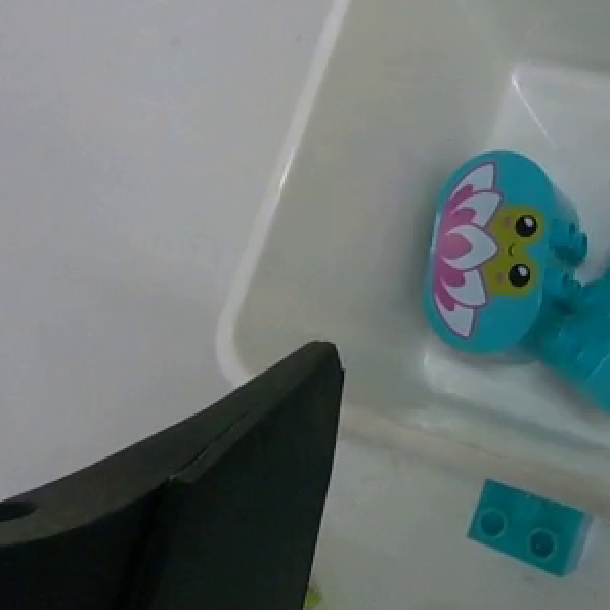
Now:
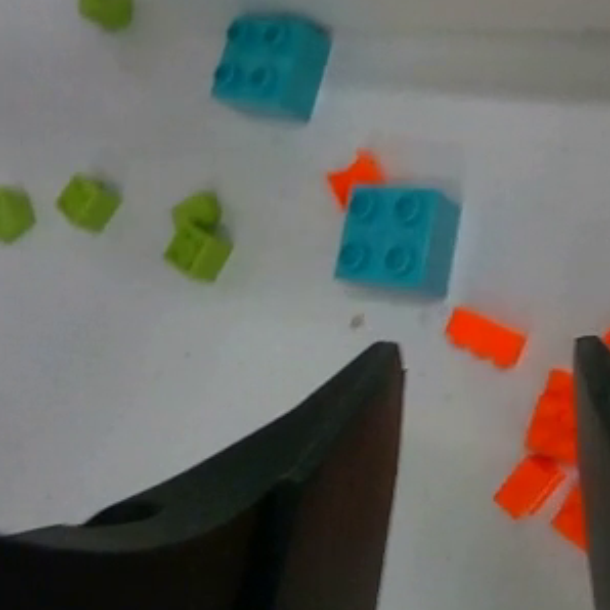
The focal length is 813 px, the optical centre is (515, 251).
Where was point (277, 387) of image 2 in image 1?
out of view
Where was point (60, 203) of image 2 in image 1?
hidden
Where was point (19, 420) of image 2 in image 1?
out of view
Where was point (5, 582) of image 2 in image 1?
on the gripper
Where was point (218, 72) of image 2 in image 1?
[481, 515]
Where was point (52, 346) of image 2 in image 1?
out of view
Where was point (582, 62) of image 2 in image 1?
out of view
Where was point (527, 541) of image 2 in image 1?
out of view
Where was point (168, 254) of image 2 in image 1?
out of view
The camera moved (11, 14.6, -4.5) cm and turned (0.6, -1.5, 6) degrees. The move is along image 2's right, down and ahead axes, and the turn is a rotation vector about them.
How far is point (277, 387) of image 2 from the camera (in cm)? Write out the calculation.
Match in image 1: out of view, so can't triangulate
Depth by eye ≈ 27.5 cm
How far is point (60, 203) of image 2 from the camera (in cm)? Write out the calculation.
Match in image 1: hidden, so can't triangulate
Depth by eye ≈ 31.2 cm
